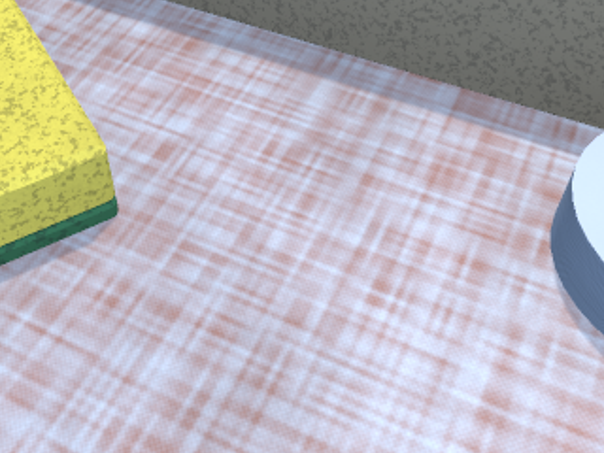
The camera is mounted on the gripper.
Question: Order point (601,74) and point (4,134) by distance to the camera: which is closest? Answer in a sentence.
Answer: Point (4,134) is closer to the camera.

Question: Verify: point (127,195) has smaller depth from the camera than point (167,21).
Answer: Yes.

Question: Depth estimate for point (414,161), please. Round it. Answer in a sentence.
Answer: The camera is 22 cm from point (414,161).

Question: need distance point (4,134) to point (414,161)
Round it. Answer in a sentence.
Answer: It's about 11 cm.

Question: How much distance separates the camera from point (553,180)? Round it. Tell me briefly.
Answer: Looks like 22 cm.

